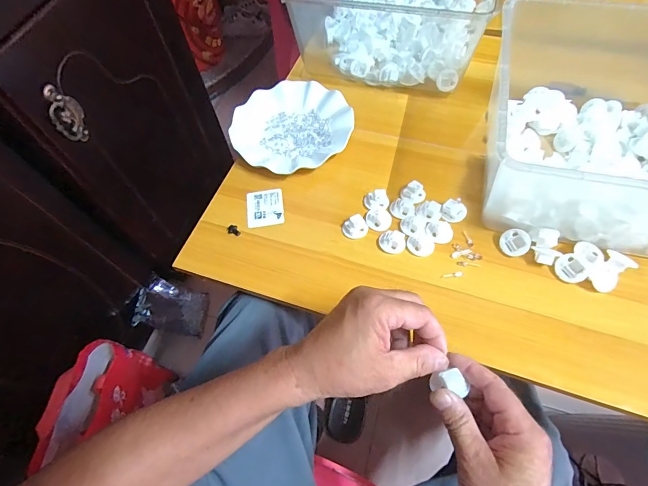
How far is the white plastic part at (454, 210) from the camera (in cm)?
47.5
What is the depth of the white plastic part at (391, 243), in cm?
46.2
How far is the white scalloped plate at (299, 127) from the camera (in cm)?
56.8
